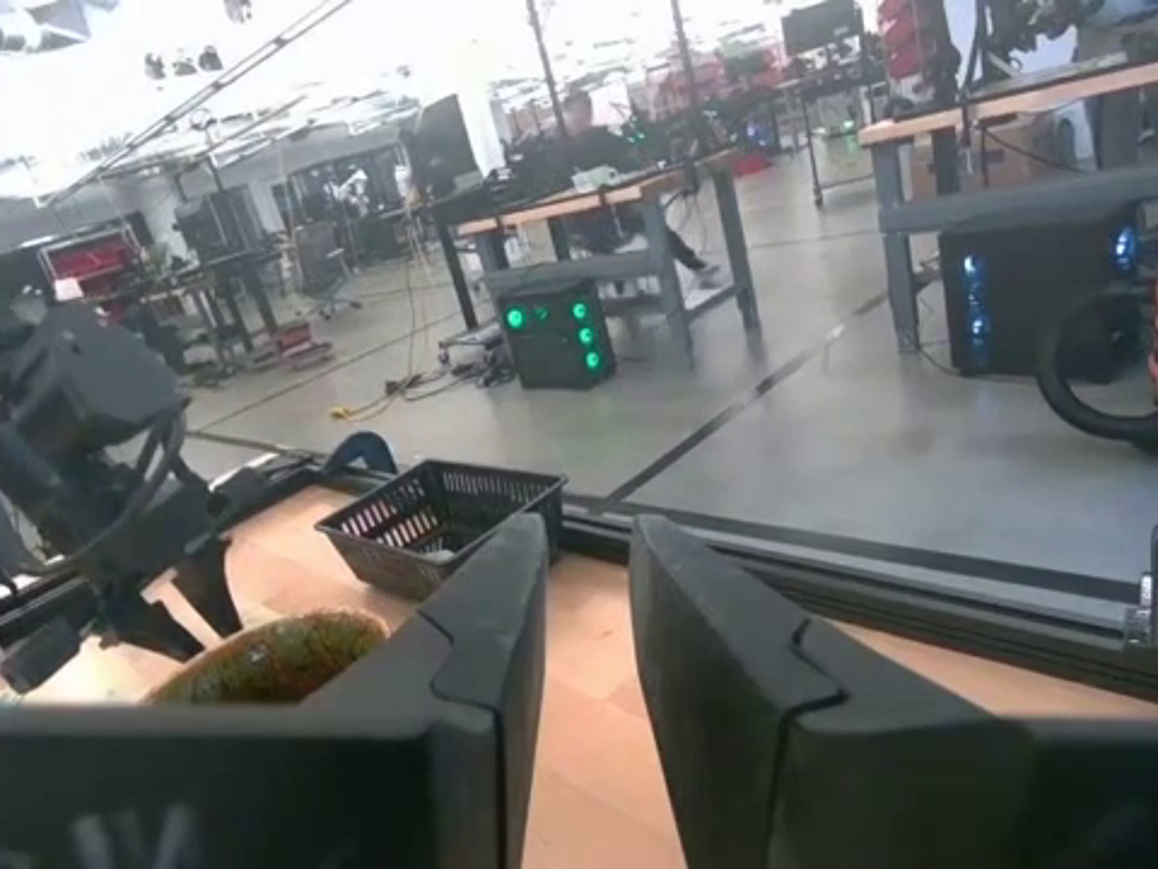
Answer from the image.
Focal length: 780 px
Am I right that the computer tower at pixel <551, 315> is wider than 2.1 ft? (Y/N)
N
